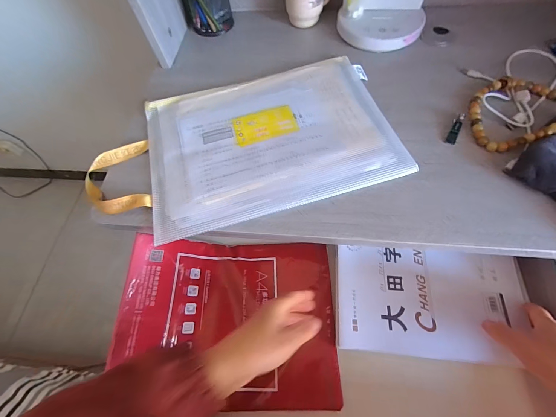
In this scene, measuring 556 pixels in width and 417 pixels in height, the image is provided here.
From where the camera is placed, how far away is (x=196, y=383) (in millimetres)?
205

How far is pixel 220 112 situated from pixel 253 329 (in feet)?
1.001

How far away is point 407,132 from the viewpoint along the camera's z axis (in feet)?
1.173

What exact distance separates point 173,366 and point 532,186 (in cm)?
42.3

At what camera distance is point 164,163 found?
354 millimetres

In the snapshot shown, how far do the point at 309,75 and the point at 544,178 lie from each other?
334 mm

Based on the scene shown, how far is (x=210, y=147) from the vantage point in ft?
1.182

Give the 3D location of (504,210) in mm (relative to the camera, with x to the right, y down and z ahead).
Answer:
(266, 3, 297)

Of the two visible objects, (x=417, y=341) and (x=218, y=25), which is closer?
(x=417, y=341)

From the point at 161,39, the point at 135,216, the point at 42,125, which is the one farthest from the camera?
the point at 42,125

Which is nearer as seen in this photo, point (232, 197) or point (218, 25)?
point (232, 197)

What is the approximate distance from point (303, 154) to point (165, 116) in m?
0.229

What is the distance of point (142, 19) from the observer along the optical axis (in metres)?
0.387

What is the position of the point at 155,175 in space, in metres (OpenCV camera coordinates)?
(-0.168, -0.045, 0.347)

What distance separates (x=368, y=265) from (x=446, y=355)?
0.471ft

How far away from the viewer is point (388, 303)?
36.3 cm

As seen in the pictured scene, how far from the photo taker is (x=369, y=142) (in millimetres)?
342

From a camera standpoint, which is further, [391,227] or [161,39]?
[161,39]

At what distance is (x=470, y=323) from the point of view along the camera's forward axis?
1.126ft

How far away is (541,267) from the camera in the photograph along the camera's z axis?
34.3 centimetres

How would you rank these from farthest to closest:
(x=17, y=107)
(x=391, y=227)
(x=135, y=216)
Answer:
(x=17, y=107) > (x=135, y=216) > (x=391, y=227)

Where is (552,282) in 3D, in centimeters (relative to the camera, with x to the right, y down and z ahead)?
(35.8, 9.7, 33.0)

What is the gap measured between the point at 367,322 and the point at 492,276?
19.7 centimetres
